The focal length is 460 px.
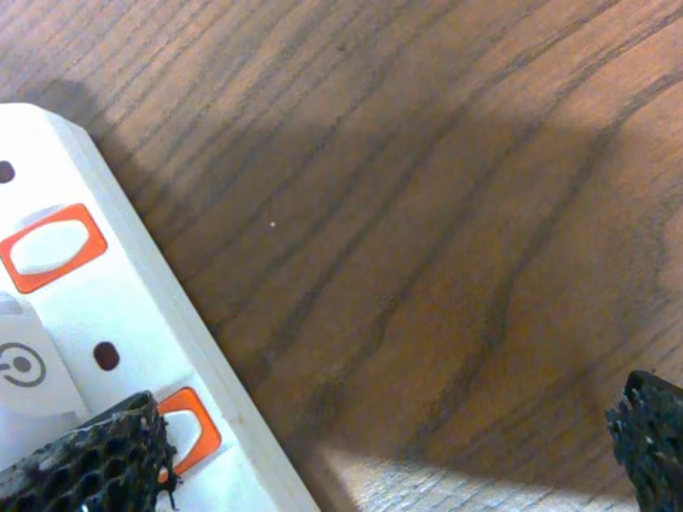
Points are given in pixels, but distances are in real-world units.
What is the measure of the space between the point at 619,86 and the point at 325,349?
99mm

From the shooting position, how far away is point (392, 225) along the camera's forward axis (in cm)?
11.9

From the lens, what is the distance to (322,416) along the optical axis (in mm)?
119

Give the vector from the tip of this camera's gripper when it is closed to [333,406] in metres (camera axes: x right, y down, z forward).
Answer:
(-0.008, 0.004, 0.023)

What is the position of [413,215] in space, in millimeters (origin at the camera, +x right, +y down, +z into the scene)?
(19, -10, 118)

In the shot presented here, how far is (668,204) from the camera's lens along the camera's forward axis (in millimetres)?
104

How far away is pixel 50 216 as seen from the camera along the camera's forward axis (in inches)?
4.67

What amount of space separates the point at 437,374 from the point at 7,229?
0.111 metres

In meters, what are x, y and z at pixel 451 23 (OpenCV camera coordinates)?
(0.030, -0.062, 0.121)

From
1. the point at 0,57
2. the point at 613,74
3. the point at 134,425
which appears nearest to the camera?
the point at 134,425

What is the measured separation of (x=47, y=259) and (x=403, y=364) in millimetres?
91

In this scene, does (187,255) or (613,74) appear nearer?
(613,74)

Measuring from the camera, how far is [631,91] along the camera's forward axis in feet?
0.355

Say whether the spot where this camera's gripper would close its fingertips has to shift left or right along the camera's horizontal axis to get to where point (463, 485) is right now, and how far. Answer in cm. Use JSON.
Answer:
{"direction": "right", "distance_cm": 2.3}

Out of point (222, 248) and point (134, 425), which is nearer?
point (134, 425)

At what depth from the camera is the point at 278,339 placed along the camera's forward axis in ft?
0.405

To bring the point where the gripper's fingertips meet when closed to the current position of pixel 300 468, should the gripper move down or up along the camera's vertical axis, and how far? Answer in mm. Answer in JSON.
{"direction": "down", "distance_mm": 20}

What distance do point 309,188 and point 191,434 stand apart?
66 mm

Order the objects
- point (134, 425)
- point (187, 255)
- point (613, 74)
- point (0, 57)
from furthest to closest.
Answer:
point (0, 57), point (187, 255), point (613, 74), point (134, 425)

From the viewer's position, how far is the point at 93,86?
14.7 centimetres

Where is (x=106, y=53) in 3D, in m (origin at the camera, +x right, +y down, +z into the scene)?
(-0.073, -0.063, 0.147)

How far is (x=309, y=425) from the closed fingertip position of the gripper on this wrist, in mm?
30

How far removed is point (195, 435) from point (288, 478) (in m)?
0.025

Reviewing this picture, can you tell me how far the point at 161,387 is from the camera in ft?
0.356

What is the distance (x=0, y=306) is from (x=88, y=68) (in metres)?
0.089

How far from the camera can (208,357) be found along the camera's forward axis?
0.118m

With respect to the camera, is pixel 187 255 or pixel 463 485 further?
pixel 187 255
